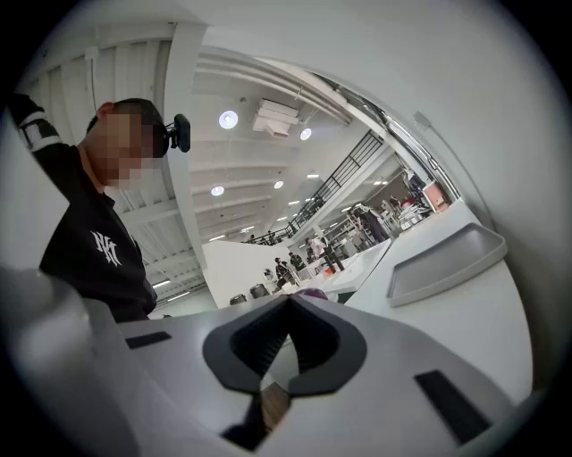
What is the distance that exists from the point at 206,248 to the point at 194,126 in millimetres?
3642

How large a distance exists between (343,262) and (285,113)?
14.260 ft

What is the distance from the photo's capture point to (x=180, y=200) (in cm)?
137.7

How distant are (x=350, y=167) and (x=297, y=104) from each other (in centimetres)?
284.2

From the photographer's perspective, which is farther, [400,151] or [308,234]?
[308,234]

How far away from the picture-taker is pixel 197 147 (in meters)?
3.01

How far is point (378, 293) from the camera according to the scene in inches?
18.51

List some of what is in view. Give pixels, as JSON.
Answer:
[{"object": "eggplant", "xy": [310, 293]}, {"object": "tray", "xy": [442, 263]}]

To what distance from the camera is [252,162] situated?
438.1 cm

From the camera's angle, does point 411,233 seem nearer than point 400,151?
Yes

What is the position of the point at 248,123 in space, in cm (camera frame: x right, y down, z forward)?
(-114.3, -305.0, 322.6)

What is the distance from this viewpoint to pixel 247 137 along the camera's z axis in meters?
3.58

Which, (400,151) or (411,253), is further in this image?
(400,151)

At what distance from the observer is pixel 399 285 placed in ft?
1.27

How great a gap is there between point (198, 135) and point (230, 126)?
882 mm

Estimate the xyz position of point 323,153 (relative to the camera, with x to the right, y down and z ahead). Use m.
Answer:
(1.482, -3.190, 5.115)

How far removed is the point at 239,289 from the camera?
12.727ft

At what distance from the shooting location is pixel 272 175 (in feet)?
17.52
